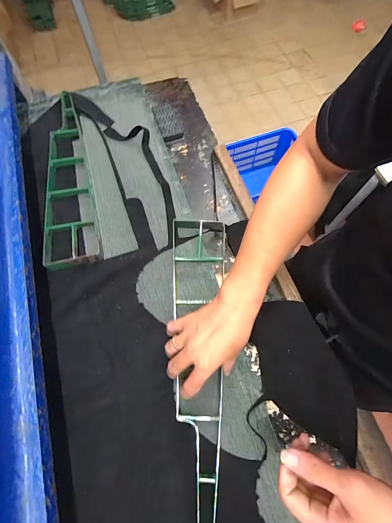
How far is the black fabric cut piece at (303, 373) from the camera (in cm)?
45.5
